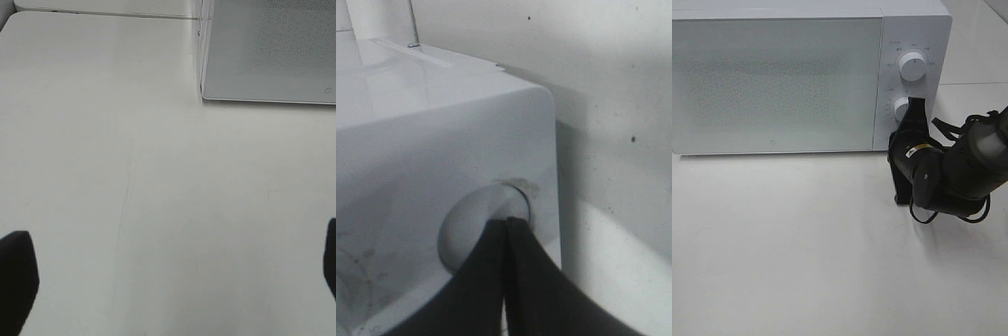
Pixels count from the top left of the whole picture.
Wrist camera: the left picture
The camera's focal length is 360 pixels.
1. tool tip to the microwave at (310, 52), distance please
Report lengths in cm. Leave out the unit.
43.1
